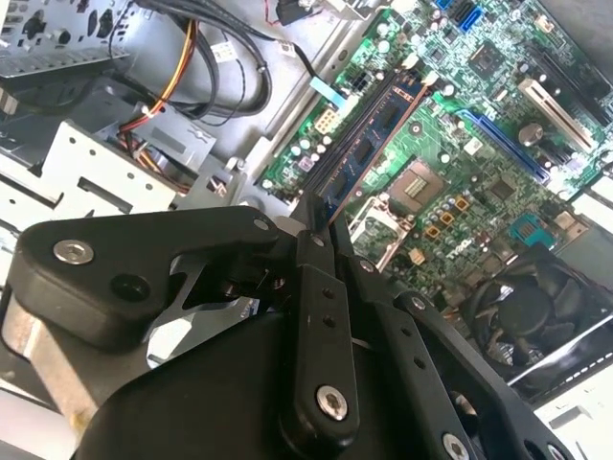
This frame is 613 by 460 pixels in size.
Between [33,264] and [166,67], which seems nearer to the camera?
[33,264]

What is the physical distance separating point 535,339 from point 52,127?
1.151 feet

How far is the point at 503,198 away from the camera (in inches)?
13.89

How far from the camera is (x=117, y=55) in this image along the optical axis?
0.28 metres

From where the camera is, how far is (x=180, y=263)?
0.09m

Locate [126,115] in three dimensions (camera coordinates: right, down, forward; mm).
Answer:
(-135, -86, 283)

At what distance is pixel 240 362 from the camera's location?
0.07 m

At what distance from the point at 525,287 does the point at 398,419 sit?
289 mm

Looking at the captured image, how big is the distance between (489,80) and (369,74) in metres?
0.10

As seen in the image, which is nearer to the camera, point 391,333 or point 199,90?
point 391,333

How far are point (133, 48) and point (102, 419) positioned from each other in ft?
1.07

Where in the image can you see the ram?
(372, 151)

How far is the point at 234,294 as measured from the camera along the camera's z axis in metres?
0.11

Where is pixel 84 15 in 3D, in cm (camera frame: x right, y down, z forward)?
(-13.4, -13.0, 22.8)

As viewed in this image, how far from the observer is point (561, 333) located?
264 mm

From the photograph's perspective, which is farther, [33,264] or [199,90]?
[199,90]

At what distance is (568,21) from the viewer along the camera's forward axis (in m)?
0.27

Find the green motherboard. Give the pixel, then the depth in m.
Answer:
[478, 144], 0.329 m

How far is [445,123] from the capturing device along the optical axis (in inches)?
12.61
